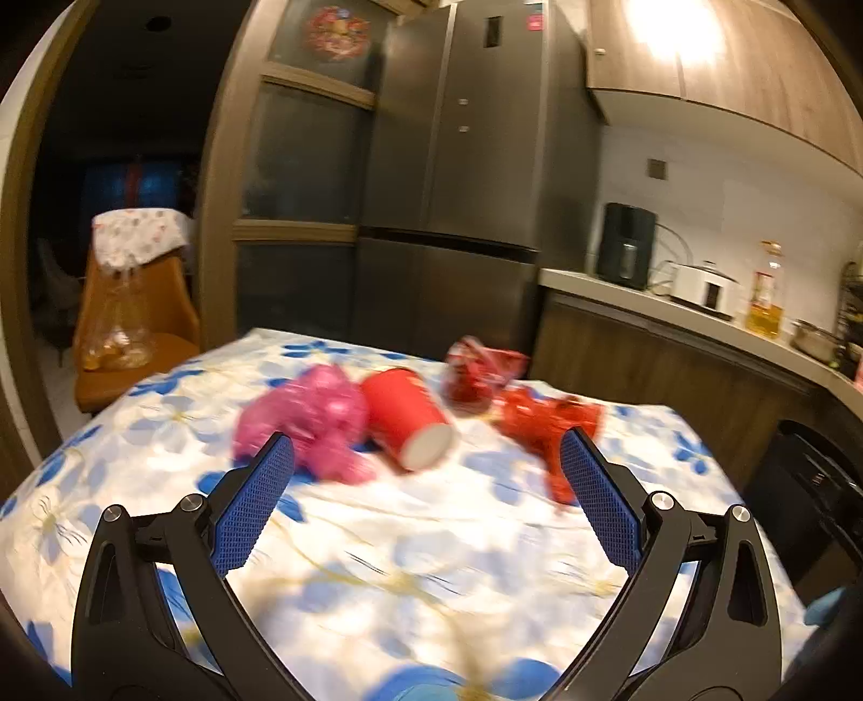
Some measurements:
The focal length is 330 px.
How do I get the red snack wrapper at pixel 478,372 to the location of the crumpled red plastic bag at pixel 545,426? Answer in camera directions: left/right, up/down, forward/back.
Answer:
2.3 in right, 1.9 in down, 2.1 in back
Does sliding the crumpled pink plastic bag at pixel 310,418 across to the red snack wrapper at pixel 478,372 bring it closer to the camera or take it farther from the camera?
Answer:
Farther
Check this for me: is the red paper cup at pixel 408,424 wider than 6 in?
Answer:
No
